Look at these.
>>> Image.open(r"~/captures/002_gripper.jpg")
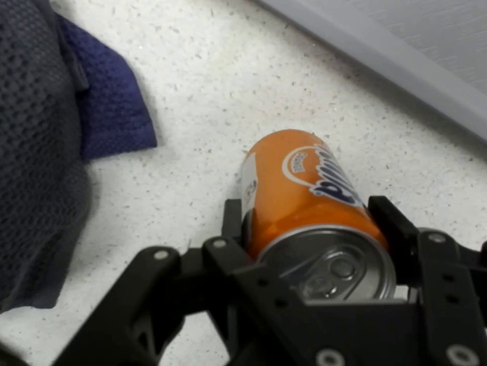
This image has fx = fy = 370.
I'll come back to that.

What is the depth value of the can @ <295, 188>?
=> 15.0cm
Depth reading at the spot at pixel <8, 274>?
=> 17.2cm
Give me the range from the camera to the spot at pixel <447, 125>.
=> 21.5cm
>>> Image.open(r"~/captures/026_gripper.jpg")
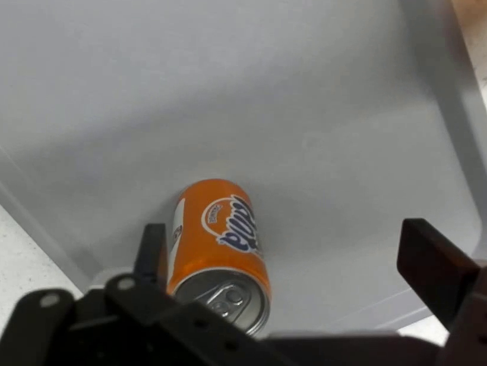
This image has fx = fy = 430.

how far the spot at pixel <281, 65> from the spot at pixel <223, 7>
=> 5.0cm
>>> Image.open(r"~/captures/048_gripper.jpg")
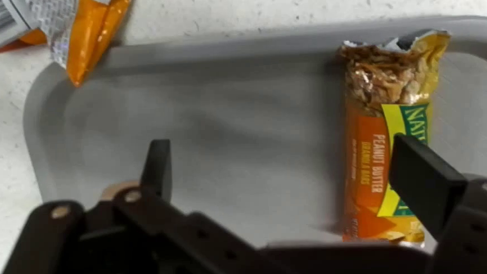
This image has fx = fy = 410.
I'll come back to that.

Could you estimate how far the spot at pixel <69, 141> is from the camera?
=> 26.6cm
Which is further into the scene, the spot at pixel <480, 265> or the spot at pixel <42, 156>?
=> the spot at pixel <42, 156>
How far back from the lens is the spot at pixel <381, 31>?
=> 20.7cm
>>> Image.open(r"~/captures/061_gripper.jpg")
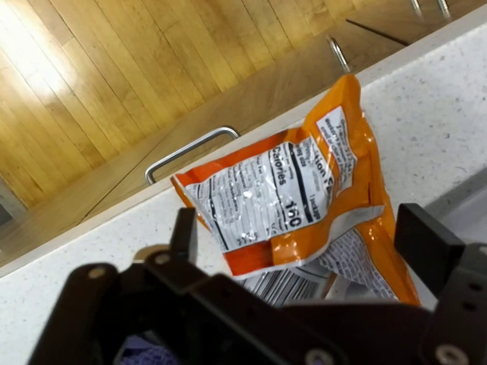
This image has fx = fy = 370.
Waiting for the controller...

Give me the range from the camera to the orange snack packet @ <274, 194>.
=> 17.4cm
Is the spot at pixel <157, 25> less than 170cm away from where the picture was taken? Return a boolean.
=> true
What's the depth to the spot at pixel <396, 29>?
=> 43.6cm
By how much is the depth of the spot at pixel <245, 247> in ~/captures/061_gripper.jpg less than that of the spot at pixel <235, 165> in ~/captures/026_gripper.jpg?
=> 12.1cm
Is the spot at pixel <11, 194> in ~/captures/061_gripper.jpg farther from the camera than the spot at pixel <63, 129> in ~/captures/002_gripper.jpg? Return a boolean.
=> true
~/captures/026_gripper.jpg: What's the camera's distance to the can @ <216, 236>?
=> 23.7cm
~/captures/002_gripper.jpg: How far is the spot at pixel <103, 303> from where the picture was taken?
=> 9.4cm
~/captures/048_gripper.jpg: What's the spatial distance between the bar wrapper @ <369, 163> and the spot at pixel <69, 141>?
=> 18.7cm
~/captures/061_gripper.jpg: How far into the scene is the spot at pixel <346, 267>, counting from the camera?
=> 17.5cm
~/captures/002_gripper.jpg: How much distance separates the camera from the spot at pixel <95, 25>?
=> 19.2cm
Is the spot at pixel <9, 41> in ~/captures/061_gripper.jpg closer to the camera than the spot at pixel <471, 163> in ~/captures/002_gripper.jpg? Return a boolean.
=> false
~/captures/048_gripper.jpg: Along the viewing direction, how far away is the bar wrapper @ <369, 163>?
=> 22.4cm
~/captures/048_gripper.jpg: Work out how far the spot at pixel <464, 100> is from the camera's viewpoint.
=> 23.3cm
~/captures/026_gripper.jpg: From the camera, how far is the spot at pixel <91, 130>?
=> 28.4cm
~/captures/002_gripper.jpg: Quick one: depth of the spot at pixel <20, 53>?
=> 15.7cm
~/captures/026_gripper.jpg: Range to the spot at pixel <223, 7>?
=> 26.0cm
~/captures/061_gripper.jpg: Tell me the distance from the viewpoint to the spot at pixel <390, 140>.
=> 19.8cm
